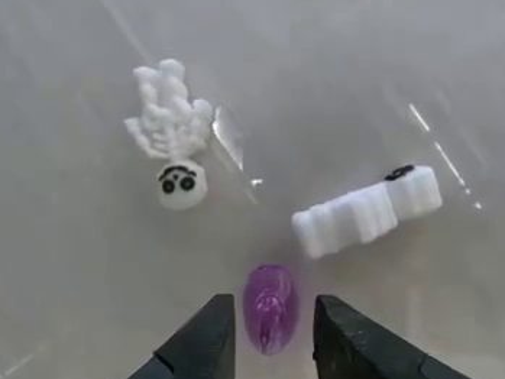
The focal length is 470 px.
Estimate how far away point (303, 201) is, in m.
0.121
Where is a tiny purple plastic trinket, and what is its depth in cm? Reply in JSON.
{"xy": [269, 294], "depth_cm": 11.7}
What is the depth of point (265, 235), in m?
0.123
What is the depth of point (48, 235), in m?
0.131
